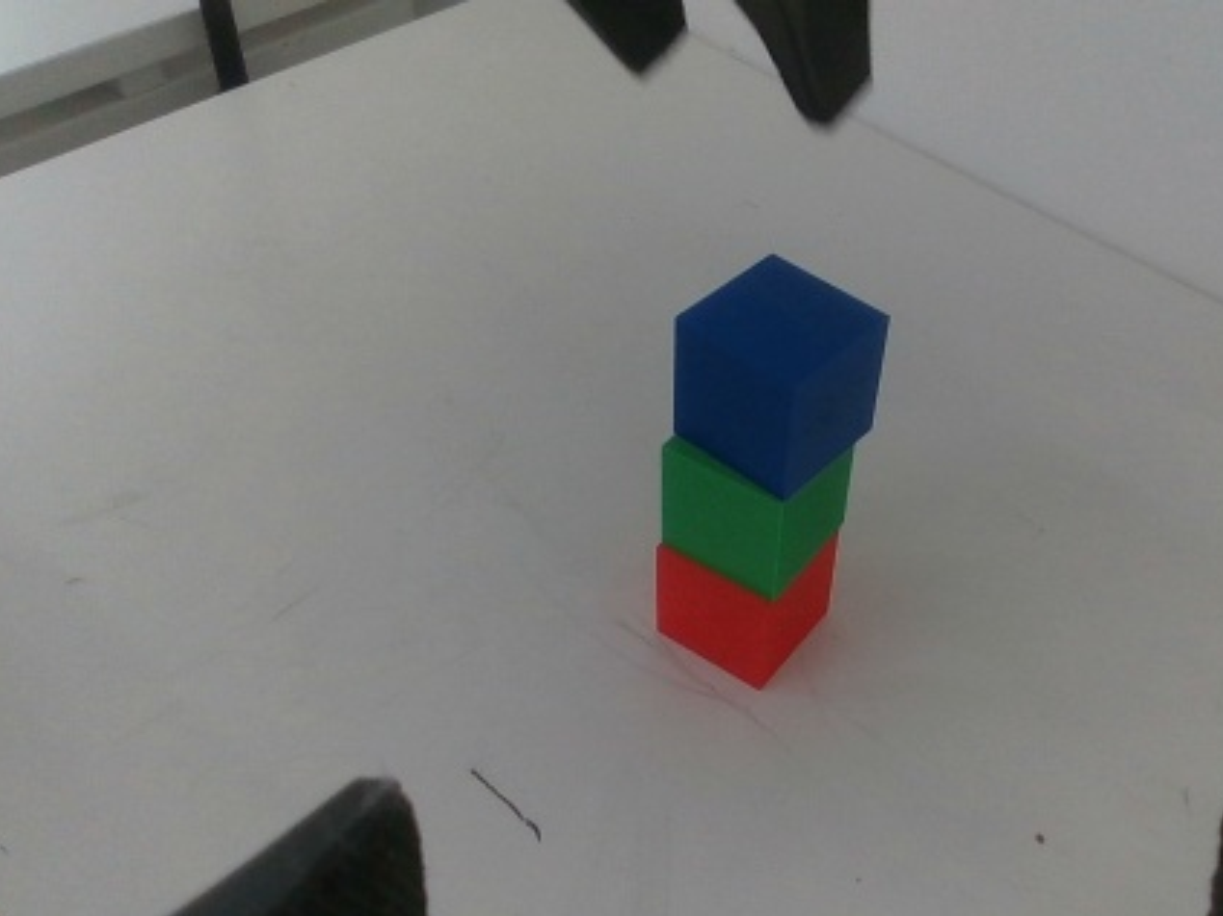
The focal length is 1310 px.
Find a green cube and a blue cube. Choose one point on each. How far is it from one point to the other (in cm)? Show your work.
Green cube: at (750, 533), depth ≈ 45.4 cm
Blue cube: at (776, 336), depth ≈ 41.6 cm
Offset across the image ≈ 6.4 cm
Depth offset = 45.4 - 41.6 = 3.8 cm
Total distance = sqrt(offset across the image^2 + depth offset^2) = sqrt(6.4^2 + 3.8^2) = 7.4 cm
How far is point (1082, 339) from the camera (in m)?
0.692
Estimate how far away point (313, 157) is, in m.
0.758
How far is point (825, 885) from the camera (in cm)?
46.2
